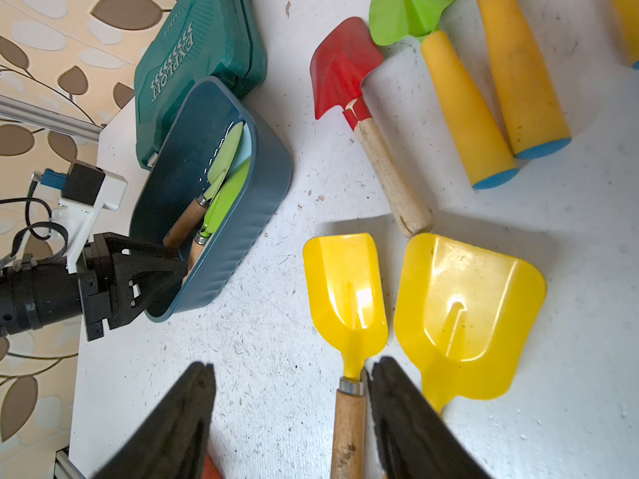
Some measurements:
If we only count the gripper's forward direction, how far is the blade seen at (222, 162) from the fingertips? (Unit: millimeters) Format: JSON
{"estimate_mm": 262}
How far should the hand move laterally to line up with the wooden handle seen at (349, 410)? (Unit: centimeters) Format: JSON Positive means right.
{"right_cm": 4.5}
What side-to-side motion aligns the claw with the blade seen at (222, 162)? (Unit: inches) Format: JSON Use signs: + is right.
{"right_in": -3.0}
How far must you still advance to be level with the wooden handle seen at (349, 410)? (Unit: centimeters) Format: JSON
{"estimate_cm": 6.7}
